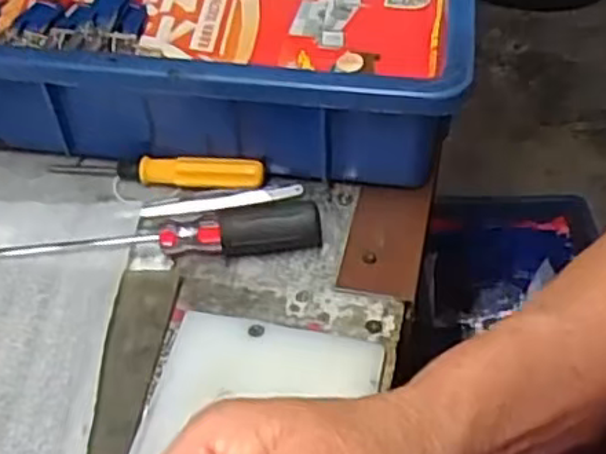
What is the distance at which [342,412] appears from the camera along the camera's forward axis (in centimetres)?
22.4

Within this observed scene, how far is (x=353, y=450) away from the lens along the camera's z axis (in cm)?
20.8

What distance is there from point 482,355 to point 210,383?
12.4cm

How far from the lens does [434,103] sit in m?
0.35

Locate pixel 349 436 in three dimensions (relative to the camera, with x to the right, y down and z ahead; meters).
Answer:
(0.013, 0.058, 0.211)

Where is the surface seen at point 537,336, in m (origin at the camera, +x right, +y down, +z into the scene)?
(0.080, 0.037, 0.260)

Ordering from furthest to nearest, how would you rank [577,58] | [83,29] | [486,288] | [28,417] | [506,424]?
[577,58]
[486,288]
[83,29]
[28,417]
[506,424]

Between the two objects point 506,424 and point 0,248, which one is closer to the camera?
point 506,424

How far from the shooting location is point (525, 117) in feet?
5.07

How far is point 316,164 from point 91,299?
139 millimetres

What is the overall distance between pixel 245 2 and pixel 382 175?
21.6 cm

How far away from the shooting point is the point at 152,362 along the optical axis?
0.34 m

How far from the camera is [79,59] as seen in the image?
375mm

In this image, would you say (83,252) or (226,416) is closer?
(226,416)

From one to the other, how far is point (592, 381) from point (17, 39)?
1.396 ft

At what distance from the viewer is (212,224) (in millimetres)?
376

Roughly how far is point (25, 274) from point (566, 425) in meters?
0.25

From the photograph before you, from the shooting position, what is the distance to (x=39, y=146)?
43.6 cm

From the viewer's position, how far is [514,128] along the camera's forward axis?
5.011ft

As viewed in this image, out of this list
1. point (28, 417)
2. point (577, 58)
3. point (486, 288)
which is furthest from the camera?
point (577, 58)

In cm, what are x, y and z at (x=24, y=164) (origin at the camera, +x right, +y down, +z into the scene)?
(-16.1, -3.6, 44.4)

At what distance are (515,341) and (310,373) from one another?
0.10 metres

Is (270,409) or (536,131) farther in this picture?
(536,131)
